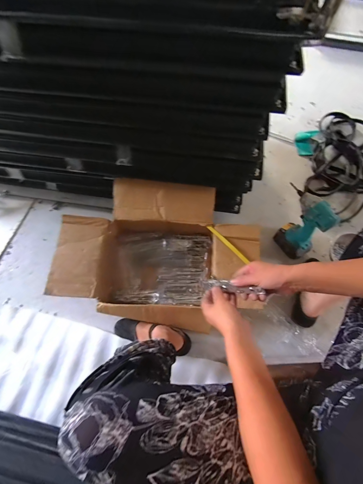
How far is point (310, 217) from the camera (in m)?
0.78
